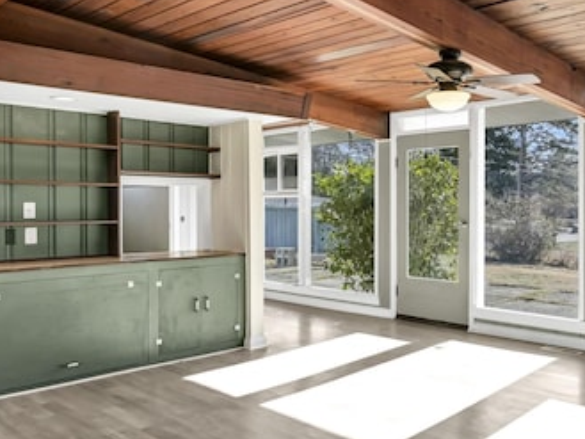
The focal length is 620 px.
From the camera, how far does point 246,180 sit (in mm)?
5961

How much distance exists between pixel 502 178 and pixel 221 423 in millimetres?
3877

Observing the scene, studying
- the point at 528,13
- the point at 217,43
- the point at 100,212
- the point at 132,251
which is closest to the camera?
the point at 528,13

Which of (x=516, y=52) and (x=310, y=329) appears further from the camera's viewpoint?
(x=310, y=329)

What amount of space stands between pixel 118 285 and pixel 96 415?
49.5 inches

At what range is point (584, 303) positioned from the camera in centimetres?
559

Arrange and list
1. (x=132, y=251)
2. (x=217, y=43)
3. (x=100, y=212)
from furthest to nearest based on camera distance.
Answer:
(x=132, y=251) > (x=100, y=212) > (x=217, y=43)

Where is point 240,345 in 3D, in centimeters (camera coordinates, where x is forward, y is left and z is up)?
(600, 46, -118)

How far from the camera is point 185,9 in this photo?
4099 mm

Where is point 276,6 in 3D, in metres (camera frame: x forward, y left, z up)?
(3.89, 0.09, 1.32)

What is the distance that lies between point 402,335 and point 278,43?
10.6 feet

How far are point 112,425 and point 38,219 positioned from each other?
2.15 metres

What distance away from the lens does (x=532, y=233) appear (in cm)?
604

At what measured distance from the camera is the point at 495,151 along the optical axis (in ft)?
20.8

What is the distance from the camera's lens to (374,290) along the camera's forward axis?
7.62 m

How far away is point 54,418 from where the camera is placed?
4.22m

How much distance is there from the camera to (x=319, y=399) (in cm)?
436

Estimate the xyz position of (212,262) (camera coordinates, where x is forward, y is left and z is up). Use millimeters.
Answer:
(5775, 698, -383)

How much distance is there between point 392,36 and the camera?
4.17 metres

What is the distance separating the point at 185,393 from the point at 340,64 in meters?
2.85

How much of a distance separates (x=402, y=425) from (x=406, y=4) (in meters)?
2.47

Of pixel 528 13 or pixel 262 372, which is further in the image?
pixel 262 372

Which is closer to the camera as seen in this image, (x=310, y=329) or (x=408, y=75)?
(x=408, y=75)
